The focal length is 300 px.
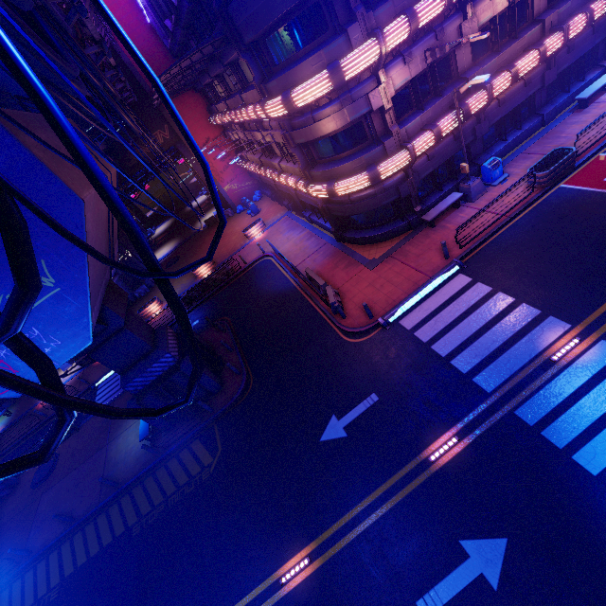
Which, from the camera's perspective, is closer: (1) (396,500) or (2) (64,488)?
(1) (396,500)

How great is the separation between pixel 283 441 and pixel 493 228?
47.0ft

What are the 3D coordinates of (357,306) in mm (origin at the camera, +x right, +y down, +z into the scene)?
(2900, 177, 16141)

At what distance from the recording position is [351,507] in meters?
10.2

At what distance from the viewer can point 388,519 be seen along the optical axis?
31.2 ft

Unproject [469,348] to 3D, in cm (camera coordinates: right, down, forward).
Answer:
(650, 180, 1186)

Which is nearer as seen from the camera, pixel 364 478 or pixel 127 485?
pixel 364 478

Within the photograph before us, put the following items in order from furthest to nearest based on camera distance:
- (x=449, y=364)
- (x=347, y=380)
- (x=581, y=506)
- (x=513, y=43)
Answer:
(x=513, y=43) → (x=347, y=380) → (x=449, y=364) → (x=581, y=506)

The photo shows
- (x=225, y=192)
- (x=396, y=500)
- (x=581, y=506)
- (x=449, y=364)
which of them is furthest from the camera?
(x=225, y=192)

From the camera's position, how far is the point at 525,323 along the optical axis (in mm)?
11445

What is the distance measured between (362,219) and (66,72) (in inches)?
677

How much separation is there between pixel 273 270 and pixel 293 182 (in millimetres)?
6663

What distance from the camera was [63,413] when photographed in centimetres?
200

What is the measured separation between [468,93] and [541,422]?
15.9 metres

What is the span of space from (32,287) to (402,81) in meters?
17.2

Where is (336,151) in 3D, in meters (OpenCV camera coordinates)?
(1.79, -8.08, 16.11)

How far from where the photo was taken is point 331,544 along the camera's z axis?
9781mm

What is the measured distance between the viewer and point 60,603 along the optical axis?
1320cm

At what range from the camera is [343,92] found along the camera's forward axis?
1367cm

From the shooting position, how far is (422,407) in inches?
443

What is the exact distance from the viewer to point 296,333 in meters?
17.3

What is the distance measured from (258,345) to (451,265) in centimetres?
1139

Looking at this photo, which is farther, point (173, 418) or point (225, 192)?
point (225, 192)
